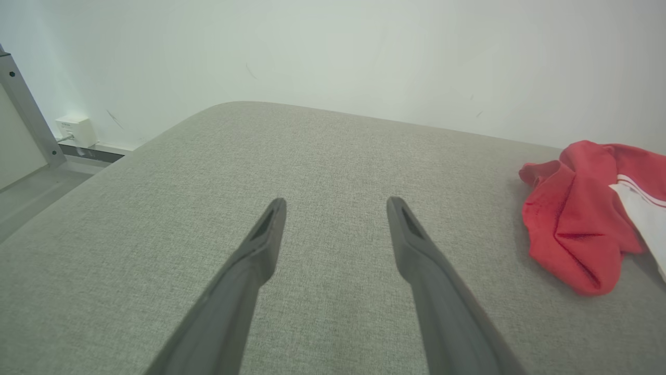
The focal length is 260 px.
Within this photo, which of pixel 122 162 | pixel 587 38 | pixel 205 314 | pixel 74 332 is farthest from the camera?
pixel 587 38

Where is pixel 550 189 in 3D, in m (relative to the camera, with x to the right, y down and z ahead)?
(0.229, -0.010, 0.259)

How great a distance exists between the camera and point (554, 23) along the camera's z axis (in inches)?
19.26

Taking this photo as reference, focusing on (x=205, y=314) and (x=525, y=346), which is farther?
(x=525, y=346)

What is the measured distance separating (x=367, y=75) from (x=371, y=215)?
469mm

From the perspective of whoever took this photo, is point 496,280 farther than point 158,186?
No

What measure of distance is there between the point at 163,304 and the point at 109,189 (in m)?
0.17

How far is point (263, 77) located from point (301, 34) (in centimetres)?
14.0

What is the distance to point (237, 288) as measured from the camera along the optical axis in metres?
0.07

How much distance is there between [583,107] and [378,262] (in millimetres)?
713

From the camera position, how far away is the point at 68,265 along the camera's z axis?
7.49 inches

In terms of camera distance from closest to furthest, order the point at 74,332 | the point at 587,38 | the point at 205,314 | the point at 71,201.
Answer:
the point at 205,314, the point at 74,332, the point at 71,201, the point at 587,38

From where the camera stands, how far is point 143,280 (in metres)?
0.18

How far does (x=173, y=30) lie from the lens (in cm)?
58.5

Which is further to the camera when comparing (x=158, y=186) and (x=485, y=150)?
(x=485, y=150)

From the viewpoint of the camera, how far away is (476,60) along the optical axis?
21.56 inches

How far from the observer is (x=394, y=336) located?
6.85 inches

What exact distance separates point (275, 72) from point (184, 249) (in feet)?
1.77

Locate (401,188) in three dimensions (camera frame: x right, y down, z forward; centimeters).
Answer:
(7.5, -1.1, 27.8)

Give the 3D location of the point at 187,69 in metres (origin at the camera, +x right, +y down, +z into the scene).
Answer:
(-0.379, -0.334, 0.632)

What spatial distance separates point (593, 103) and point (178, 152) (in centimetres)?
86.1

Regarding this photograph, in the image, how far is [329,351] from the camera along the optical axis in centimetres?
16.6

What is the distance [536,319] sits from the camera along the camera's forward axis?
0.19 metres
